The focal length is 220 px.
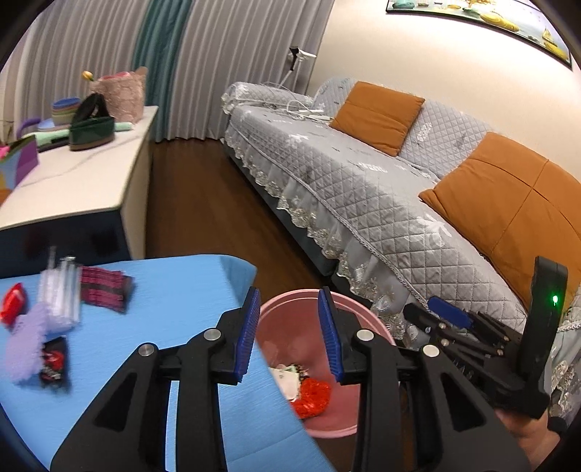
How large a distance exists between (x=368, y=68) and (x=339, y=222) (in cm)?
146.0

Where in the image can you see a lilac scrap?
[25, 341]

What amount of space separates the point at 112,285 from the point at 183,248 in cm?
57.1

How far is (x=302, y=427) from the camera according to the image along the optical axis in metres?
0.167

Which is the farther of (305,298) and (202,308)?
(305,298)

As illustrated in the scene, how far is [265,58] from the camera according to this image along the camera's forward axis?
158.9 centimetres

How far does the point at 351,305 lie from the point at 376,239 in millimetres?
205

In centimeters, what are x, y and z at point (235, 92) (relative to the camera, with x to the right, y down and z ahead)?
(-38.8, -100.3, 128.9)

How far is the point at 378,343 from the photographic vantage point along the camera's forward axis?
0.072 meters

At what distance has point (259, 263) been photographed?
2.605ft

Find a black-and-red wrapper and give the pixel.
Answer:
[55,361]

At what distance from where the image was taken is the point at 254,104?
1362 millimetres

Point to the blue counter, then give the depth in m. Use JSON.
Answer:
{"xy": [174, 291], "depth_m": 0.263}

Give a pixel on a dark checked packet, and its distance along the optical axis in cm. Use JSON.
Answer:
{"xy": [105, 289], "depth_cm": 20.1}

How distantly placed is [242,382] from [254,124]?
44.26 inches

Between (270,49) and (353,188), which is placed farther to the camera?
(270,49)

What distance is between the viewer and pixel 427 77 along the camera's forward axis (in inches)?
35.39

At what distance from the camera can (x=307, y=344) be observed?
1.454 ft

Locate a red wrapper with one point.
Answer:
[13,303]

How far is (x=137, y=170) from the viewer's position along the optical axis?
37.6 cm

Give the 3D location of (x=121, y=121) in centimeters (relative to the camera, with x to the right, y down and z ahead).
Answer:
(-56.5, -38.6, 51.1)

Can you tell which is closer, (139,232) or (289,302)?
(289,302)
